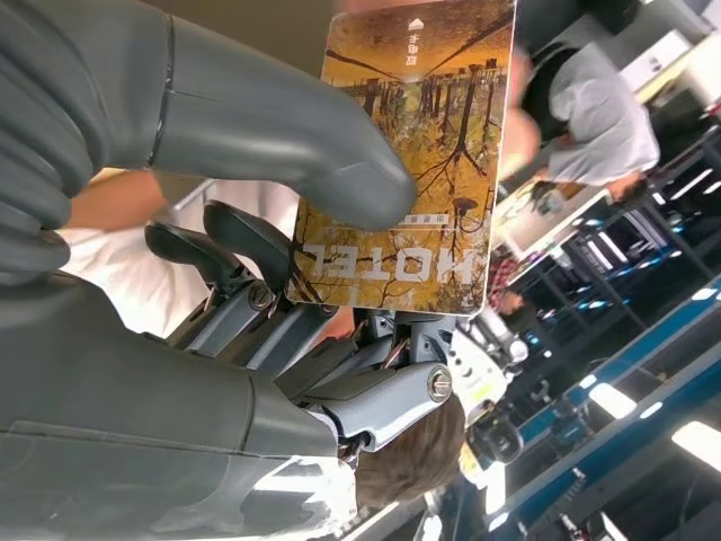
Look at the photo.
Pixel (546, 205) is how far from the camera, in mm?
2811 millimetres.
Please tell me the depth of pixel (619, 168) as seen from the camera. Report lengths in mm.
2224 millimetres.
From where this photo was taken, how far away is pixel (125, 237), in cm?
62.8 centimetres.
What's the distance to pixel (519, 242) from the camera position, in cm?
288.3 centimetres.
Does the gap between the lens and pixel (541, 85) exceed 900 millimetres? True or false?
True.
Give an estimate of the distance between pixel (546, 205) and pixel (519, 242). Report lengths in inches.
10.3 inches.
